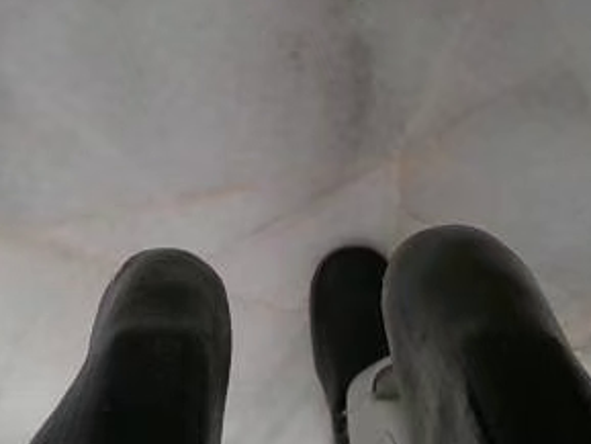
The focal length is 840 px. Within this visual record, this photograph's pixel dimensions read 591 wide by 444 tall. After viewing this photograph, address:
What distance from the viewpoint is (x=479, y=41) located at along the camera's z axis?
24.98 inches

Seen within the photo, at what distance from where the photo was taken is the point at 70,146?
0.647m

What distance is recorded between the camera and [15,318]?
65.9 centimetres

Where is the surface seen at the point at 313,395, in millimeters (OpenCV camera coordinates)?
(14, 137, 654)

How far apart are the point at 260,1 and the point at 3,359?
1.147ft

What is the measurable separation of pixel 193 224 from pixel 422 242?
0.555 metres

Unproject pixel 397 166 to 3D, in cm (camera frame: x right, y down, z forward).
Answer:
(7.7, -4.2, 64.1)

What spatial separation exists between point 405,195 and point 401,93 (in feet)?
0.253

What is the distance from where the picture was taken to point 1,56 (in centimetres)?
64.5

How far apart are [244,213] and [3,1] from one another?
0.250 metres

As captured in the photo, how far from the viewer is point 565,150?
25.18 inches

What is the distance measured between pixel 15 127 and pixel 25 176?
0.129 ft

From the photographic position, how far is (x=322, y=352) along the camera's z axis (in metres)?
0.623

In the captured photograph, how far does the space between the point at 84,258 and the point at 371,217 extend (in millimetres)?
227

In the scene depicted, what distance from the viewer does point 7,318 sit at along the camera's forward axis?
25.94 inches

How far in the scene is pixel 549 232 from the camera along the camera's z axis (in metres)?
0.644

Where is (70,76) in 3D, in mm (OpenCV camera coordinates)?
(-175, -113, 644)

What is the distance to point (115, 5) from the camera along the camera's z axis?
639 millimetres
